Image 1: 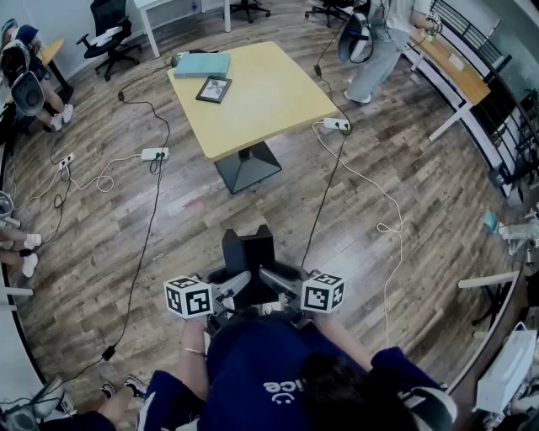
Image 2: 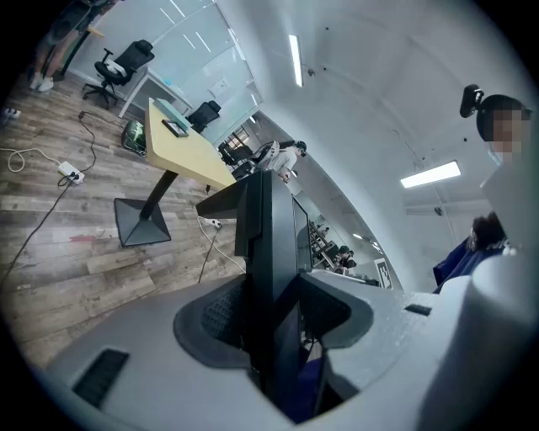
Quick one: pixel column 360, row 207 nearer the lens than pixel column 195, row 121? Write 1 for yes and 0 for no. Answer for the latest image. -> 0
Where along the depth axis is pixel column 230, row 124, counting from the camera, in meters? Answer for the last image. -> 3.41 metres
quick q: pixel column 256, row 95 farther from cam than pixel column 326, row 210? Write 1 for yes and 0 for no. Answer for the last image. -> 0
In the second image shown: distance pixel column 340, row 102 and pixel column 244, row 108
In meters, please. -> 2.78 metres
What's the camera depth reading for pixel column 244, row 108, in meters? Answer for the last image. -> 3.19 metres
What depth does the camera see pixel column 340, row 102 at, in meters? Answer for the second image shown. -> 2.53 metres
